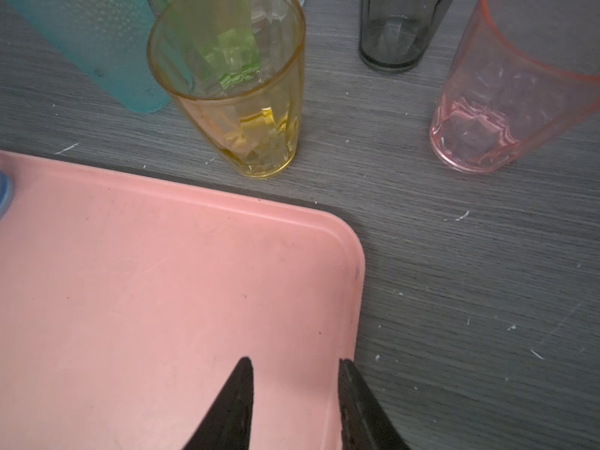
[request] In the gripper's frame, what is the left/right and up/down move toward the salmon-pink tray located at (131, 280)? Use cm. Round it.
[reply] Left by 12 centimeters, down by 3 centimeters.
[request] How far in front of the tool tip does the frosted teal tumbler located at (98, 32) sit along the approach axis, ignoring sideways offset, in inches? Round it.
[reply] 5 inches.
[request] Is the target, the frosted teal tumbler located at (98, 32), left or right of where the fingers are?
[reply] Left.
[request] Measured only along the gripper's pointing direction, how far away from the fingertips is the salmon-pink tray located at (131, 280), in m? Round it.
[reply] 0.09 meters.
